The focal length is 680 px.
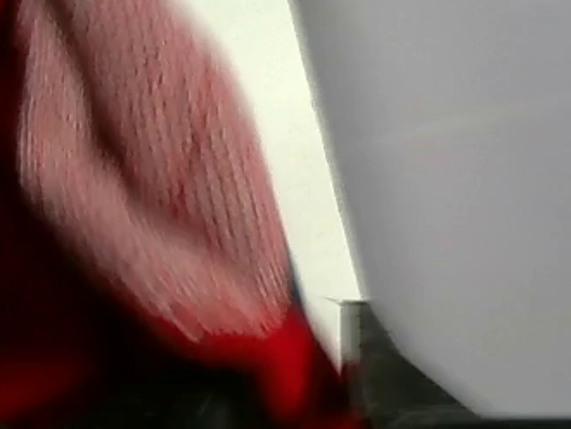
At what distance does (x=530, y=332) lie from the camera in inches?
26.30

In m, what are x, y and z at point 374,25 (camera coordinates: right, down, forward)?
(0.090, -0.190, 0.686)

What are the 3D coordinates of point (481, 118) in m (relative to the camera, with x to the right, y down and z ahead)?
(0.190, -0.093, 0.649)

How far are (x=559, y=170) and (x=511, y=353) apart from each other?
0.20 metres

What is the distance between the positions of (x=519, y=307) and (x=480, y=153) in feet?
0.53

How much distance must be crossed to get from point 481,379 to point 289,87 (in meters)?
0.56

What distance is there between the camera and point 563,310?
2.119 feet

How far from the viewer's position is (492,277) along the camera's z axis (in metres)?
0.68

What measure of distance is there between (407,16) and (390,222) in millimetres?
211

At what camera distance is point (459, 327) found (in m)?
0.71

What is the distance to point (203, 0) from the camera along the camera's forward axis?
54.4 centimetres

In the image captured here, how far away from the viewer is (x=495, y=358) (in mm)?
693

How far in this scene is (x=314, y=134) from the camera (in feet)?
2.15

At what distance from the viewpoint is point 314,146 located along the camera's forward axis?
0.65 m

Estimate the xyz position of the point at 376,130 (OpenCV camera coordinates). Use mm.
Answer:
(96, -87, 710)

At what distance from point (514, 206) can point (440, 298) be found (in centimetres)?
12.9

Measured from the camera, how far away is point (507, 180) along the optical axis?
2.125ft

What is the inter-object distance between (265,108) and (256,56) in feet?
0.15
